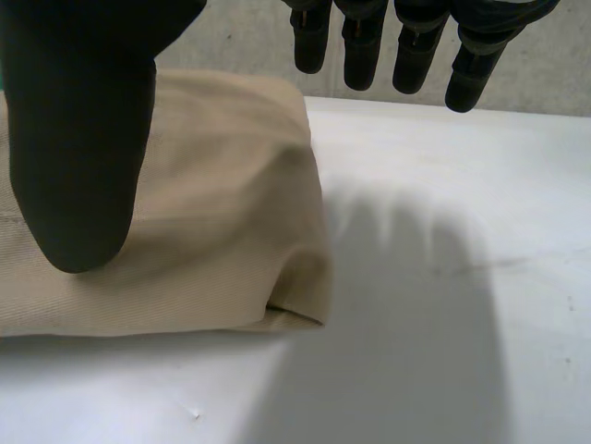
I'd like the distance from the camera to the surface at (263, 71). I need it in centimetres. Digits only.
68.6
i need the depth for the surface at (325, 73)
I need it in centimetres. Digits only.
65.6
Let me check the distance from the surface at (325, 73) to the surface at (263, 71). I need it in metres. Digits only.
0.119
